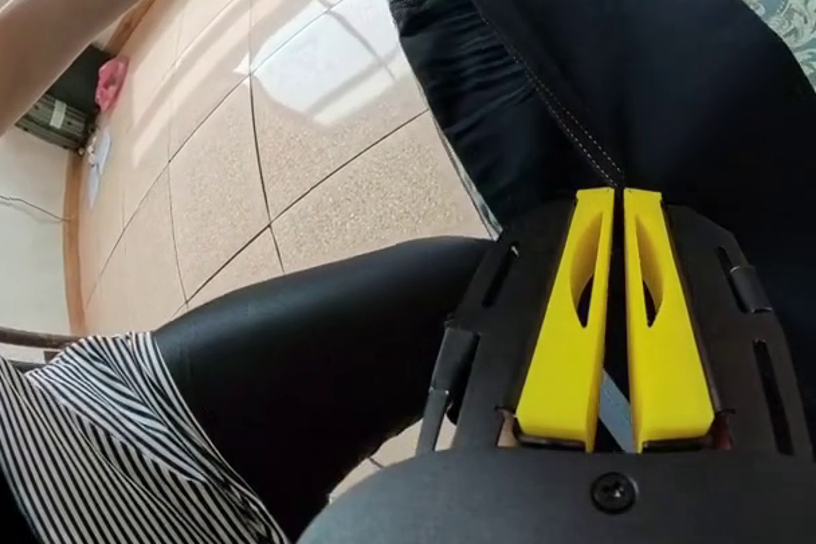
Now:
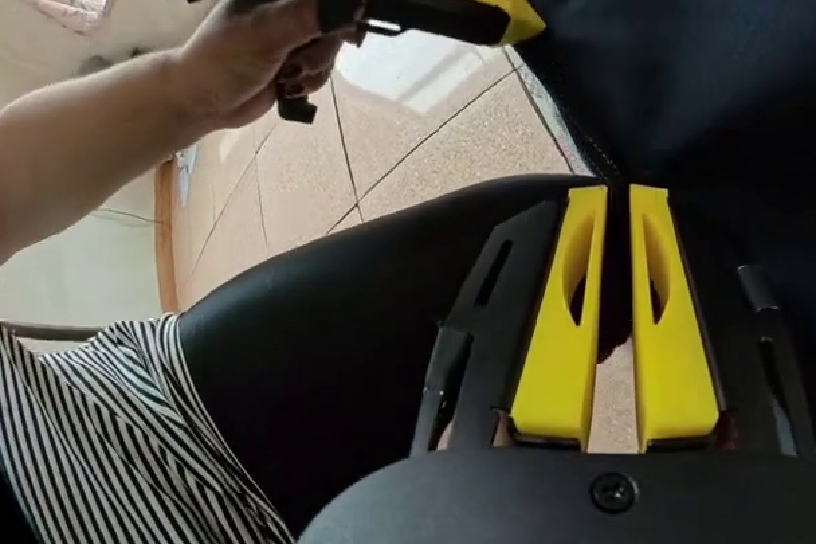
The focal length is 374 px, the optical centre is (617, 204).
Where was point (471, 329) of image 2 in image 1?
on the gripper
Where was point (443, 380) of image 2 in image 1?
on the gripper
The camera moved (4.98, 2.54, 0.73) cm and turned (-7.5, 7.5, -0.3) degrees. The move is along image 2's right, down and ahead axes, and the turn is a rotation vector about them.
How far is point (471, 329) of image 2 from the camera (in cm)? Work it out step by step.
Same point in image 1: it moves with the camera, so can't triangulate
Depth by eye ~ 7.3 cm
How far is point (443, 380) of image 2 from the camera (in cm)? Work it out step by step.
Same point in image 1: it moves with the camera, so can't triangulate
Depth by eye ~ 6.4 cm
